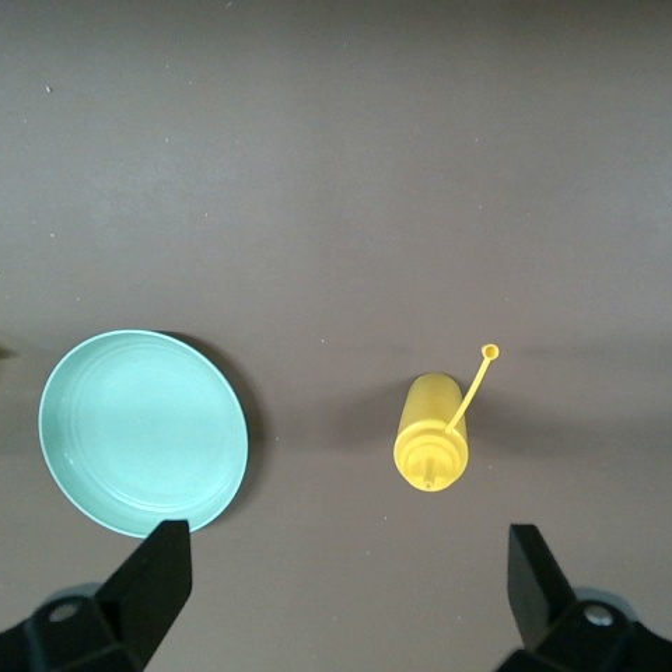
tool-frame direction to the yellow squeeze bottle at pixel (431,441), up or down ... down
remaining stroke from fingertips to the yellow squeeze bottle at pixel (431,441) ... 0.172 meters
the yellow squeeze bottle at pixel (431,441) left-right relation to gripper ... right
